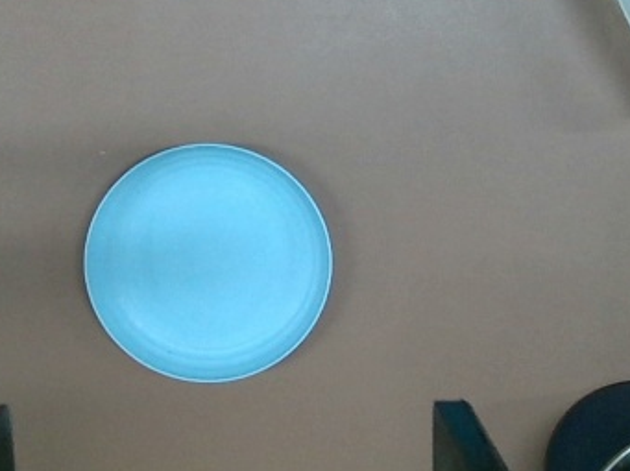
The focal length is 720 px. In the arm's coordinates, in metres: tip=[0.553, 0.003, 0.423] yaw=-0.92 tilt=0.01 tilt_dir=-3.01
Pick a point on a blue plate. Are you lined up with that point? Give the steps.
Blue plate: at (207, 259)
Going straight down, the gripper lands at: (257, 160)
Offset right in the image: about -0.042 m
Offset up in the image: about -0.083 m
Image right, in the arm's axes = (cos(yaw), sin(yaw)) = (cos(-0.92), sin(-0.92)) = (0.606, -0.796)
Image up, in the arm's axes = (-sin(yaw), cos(yaw)) = (0.796, 0.606)
Move = offset right * image right + offset up * image up = -0.042 * (0.606, -0.796) + (-0.083) * (0.796, 0.606) = (-0.092, -0.017) m
Goal = tip + move = (0.553, 0.003) + (-0.092, -0.017) = (0.461, -0.014) m
Distance to move = sqrt((-0.092)^2 + (-0.017)^2) = 0.094 m
Lined up (within 0.02 m)? 0.094 >= 0.02, so no
